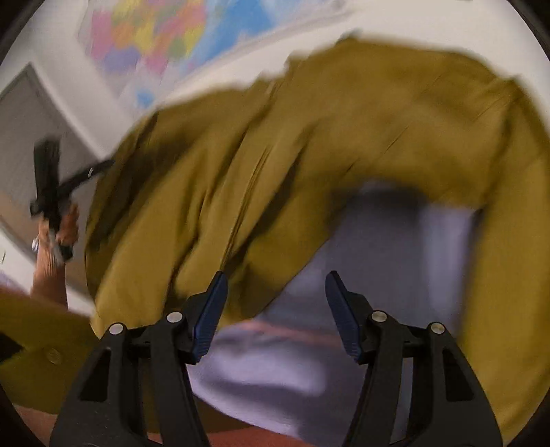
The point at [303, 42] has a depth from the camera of 28.6 cm.
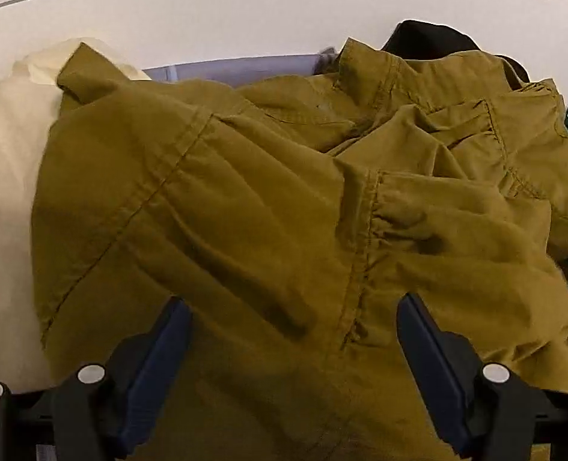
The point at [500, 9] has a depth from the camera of 38.6 cm.
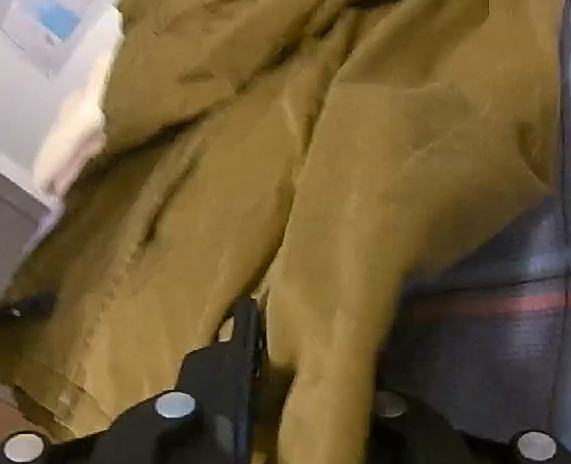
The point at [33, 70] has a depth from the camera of 98.2 cm.
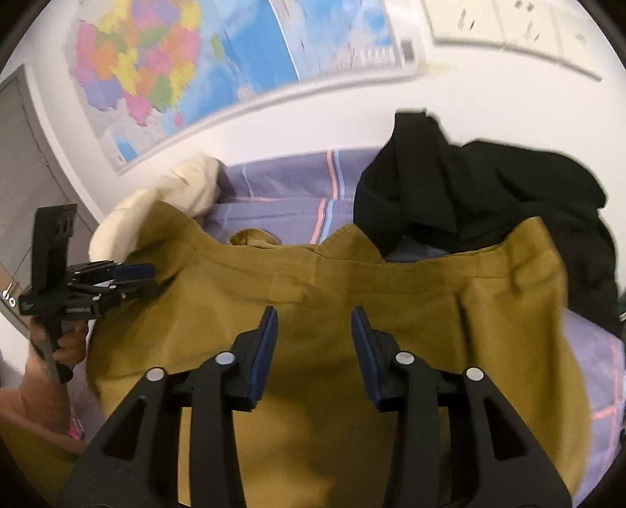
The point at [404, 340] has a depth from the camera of 13.0 cm.
